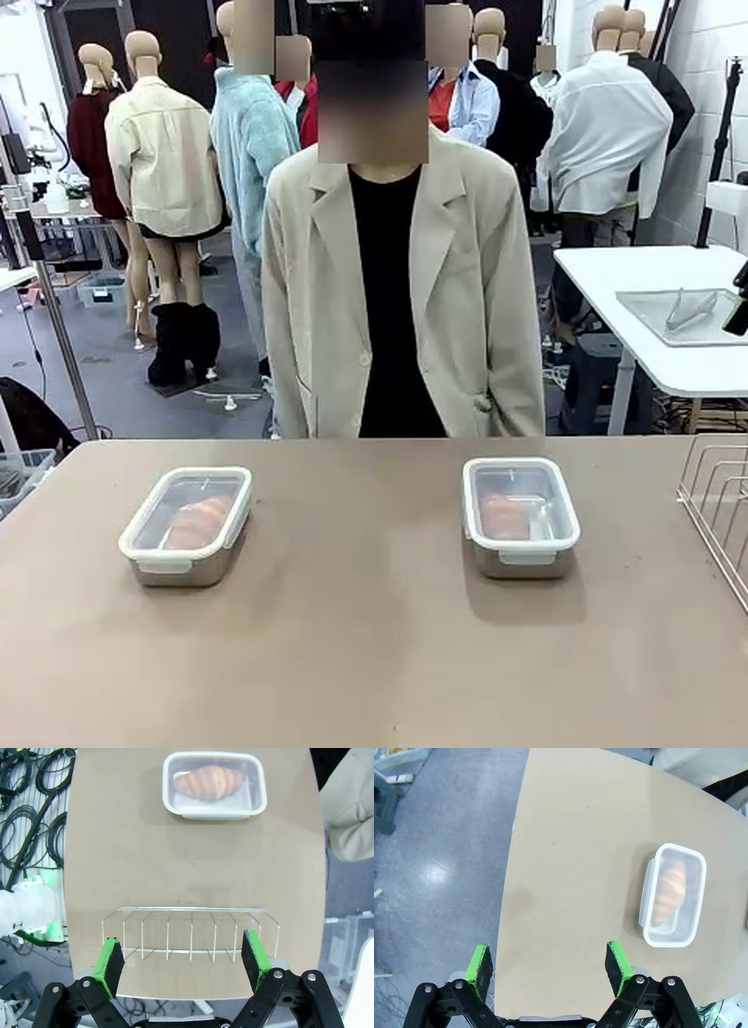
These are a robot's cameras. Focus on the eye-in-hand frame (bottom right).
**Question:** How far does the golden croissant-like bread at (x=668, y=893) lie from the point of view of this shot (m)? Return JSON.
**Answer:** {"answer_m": 0.407}

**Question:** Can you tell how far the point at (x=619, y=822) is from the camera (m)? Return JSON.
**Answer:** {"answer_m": 0.385}

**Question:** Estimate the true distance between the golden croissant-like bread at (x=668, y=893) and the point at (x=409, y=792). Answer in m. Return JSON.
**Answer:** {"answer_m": 1.590}

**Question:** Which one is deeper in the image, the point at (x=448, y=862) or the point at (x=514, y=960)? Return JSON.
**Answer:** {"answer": "point at (x=448, y=862)"}

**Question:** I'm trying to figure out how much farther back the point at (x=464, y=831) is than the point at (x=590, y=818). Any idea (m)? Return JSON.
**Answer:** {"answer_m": 0.799}

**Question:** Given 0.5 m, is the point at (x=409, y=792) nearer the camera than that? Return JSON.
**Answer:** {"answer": false}

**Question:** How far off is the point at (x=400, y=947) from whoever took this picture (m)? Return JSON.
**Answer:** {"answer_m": 1.174}

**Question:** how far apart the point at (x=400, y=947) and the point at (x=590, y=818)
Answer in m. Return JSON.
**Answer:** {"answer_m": 1.501}

